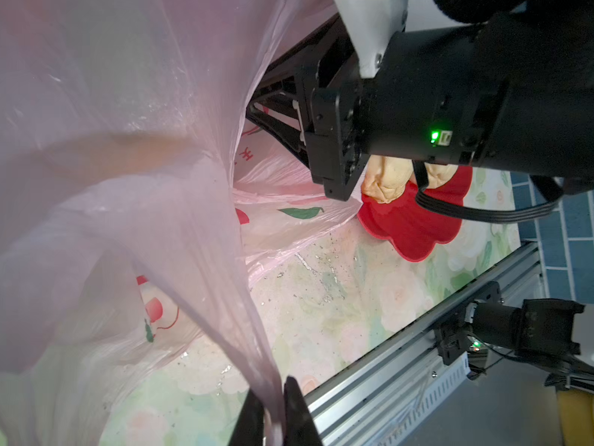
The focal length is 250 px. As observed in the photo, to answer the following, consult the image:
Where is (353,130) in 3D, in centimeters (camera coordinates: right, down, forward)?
(2.9, -4.5, 14.1)

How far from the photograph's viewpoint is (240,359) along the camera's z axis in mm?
84

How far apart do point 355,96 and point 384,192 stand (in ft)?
0.676

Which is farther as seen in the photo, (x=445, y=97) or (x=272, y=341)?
(x=272, y=341)

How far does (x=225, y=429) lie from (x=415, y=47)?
1.031ft

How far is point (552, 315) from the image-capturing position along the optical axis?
366 mm

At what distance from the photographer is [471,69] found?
4.61 inches

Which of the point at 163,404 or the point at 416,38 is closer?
the point at 416,38

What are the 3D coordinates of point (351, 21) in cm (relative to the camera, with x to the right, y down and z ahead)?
(2.1, -7.7, 11.4)

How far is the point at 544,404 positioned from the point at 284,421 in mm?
880

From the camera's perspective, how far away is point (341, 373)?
0.325 metres

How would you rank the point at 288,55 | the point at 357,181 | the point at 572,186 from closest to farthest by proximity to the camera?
the point at 572,186, the point at 288,55, the point at 357,181

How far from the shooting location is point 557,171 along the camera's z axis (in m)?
0.114

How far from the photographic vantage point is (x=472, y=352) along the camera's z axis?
1.564ft

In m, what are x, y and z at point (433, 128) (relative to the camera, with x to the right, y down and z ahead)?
(0.061, -0.039, 0.125)

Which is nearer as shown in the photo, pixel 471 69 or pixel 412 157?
pixel 471 69

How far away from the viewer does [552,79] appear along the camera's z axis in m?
0.104

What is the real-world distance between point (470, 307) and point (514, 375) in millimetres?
245

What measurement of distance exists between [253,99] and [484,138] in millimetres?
126

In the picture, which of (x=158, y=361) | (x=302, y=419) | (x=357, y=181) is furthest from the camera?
(x=158, y=361)

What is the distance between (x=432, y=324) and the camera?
1.394 feet

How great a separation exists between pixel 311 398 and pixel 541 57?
323mm

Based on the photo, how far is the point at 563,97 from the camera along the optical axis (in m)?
0.108
